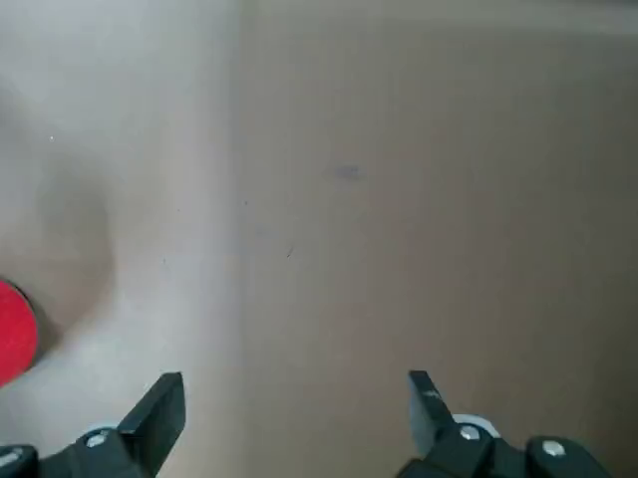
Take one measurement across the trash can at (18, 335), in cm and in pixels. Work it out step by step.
True size: about 12.8 cm
Edge pixels: (18, 290), (18, 375)
Size in the image = 375 - 290 = 85 px
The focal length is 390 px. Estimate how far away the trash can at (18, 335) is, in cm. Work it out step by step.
Depth = focal length * true size / size in the image = 390 * 12.8 / 85 = 58.7 cm
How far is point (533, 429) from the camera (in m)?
0.657
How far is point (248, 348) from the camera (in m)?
0.621
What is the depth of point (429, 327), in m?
0.628
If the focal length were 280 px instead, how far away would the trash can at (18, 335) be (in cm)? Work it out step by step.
Depth = focal length * true size / size in the image = 280 * 12.8 / 85 = 42.2 cm
